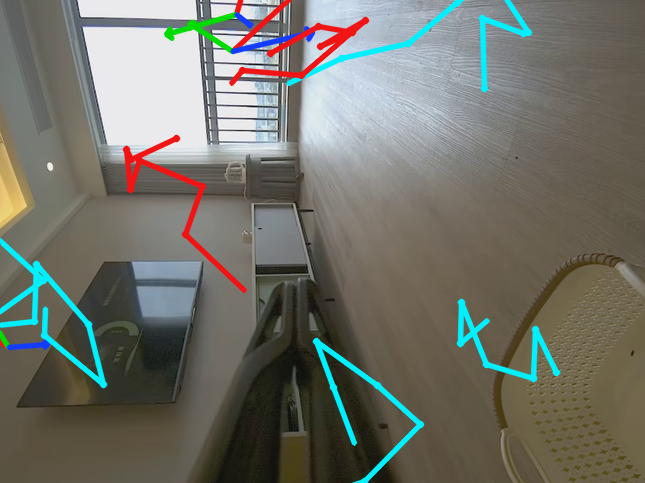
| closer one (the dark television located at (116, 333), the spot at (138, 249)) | The dark television located at (116, 333) |
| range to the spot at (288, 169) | 3.57 m |
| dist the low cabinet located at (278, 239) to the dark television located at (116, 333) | 1.11 m |
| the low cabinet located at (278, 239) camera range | 2.35 m |
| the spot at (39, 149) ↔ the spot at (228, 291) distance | 2.48 m |
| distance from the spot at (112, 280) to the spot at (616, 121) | 2.75 m |
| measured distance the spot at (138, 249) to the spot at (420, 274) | 2.57 m |
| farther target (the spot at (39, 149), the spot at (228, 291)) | The spot at (39, 149) |
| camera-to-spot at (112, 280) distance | 2.47 m |
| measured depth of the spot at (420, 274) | 1.12 m |
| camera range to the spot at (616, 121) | 0.51 m |
